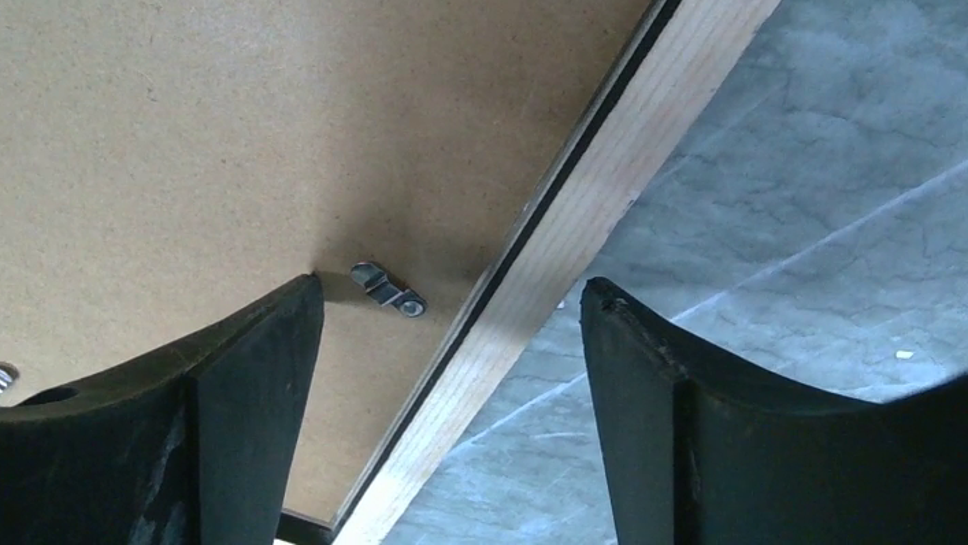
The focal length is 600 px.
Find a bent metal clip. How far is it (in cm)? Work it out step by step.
Position in the image: (388, 288)
Endpoints: (354, 267), (419, 314)
Size in pixels = sqrt((419 - 354)**2 + (314 - 267)**2) = 80 px
Actual size ~ 2.2 cm
Depth = focal length * actual size / size in pixels = 600 * 2.2 / 80 = 16.5 cm
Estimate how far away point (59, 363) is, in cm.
19.6
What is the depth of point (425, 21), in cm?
12.1
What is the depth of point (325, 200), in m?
0.15
